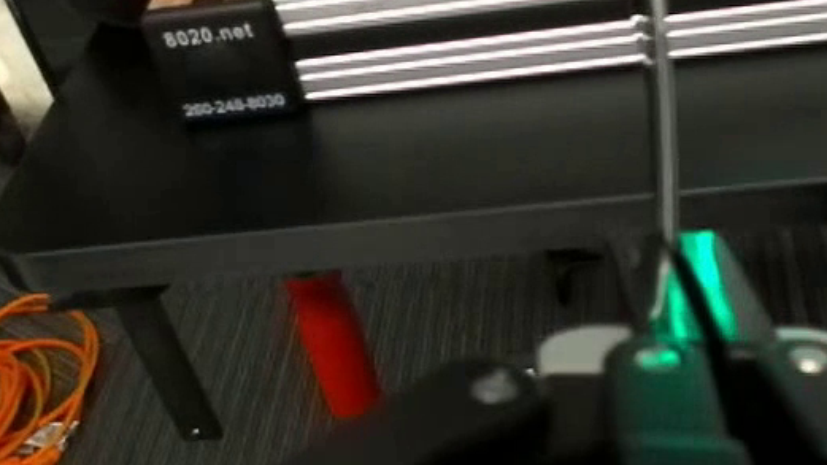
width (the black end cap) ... 1.5in
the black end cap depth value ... 12.9in
